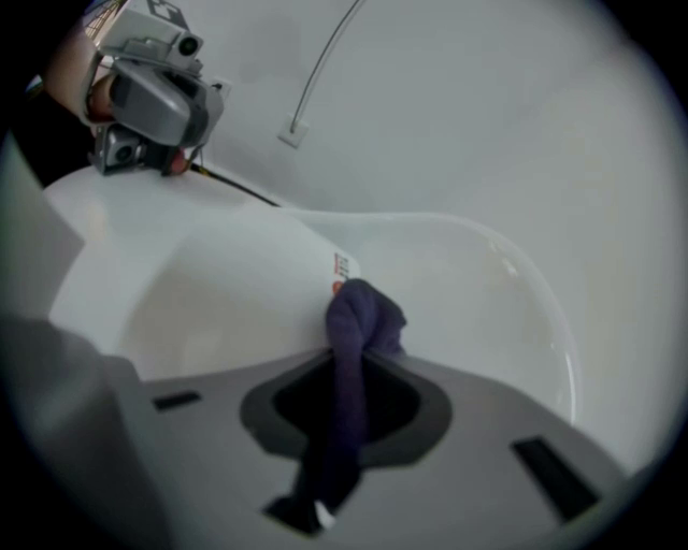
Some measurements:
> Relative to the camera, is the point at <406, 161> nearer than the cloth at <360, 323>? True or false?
False
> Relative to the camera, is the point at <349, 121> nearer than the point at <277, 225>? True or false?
False
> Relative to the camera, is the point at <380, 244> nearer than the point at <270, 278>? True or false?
False
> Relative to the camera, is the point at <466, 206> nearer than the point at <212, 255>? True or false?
False
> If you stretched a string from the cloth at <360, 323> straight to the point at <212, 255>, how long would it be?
Around 0.119 metres
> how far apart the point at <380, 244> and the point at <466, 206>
Around 0.657 metres
